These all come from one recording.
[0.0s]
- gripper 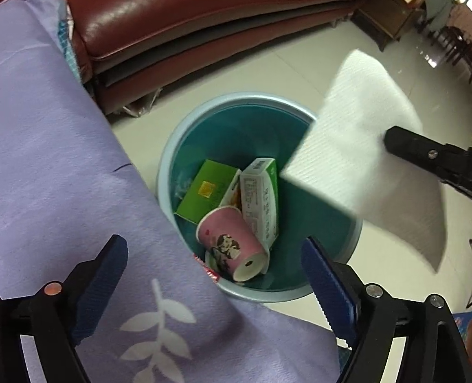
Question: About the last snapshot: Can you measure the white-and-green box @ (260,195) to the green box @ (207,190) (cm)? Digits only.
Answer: 7.5

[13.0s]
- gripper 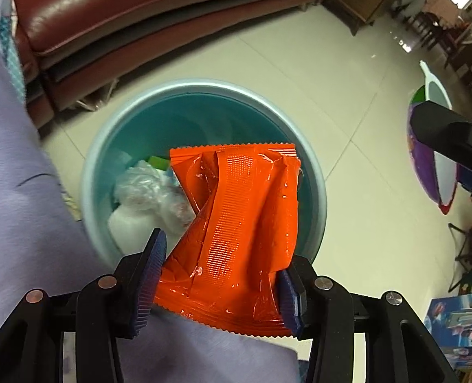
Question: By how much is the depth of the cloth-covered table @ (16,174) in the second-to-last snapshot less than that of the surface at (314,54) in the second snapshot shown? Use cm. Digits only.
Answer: 95.8

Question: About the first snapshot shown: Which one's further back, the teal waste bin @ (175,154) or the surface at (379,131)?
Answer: teal waste bin @ (175,154)

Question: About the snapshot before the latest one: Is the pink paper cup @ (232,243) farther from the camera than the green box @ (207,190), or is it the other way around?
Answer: green box

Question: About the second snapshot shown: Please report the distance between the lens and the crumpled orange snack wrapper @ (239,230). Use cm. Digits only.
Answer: 10.0

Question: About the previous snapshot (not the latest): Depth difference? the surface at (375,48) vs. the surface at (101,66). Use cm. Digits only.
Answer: 96.7

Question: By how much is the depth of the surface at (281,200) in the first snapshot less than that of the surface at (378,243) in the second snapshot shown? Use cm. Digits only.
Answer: 41.5

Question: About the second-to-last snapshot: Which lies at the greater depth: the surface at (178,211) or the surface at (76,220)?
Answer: surface at (178,211)

